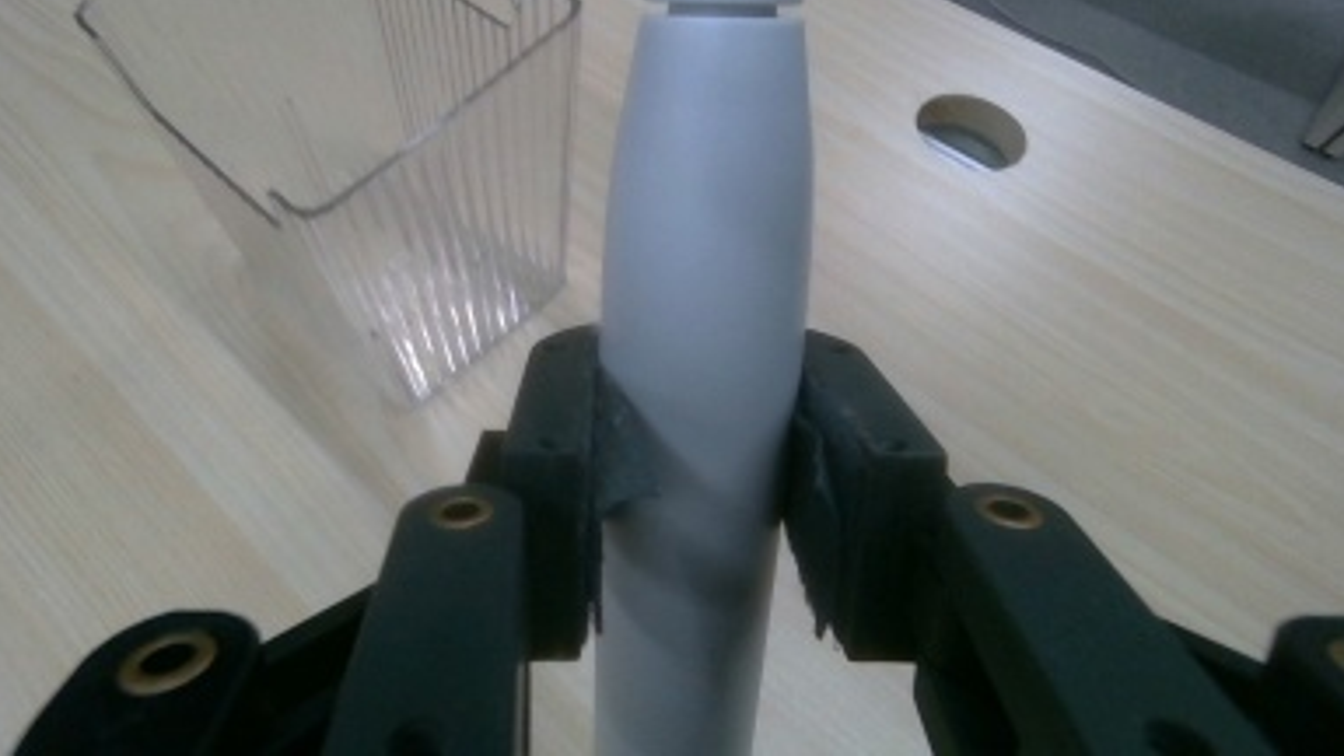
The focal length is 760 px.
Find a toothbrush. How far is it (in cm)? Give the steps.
Location: (705, 320)
Edge pixels: (599, 330), (802, 341)
Size in pixels = √((802 - 599)² + (341 - 330)²) = 203 px
Physical size ≈ 2.4 cm
Depth = focal length · physical size / size in pixels = 760 · 2.4 / 203 = 9.0 cm
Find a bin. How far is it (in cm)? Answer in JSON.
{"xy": [404, 162], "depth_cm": 17.4}
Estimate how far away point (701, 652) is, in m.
0.096
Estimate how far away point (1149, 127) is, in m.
0.348
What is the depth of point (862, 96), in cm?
35.2
